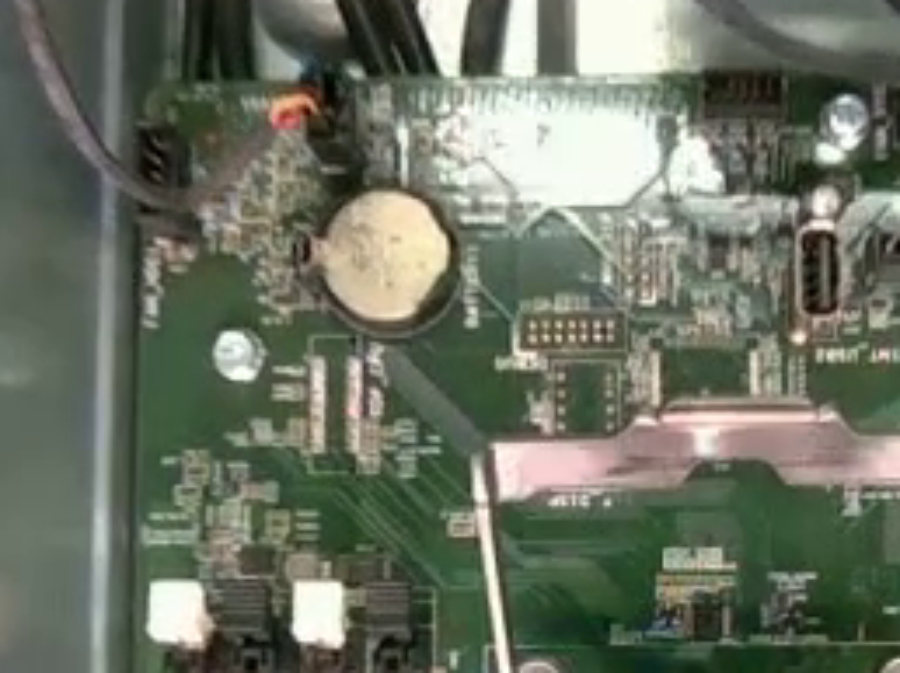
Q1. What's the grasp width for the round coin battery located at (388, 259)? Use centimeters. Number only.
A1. 2.3

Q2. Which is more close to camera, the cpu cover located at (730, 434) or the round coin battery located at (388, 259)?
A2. cpu cover

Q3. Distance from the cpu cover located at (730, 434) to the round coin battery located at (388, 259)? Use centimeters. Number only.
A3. 7.8

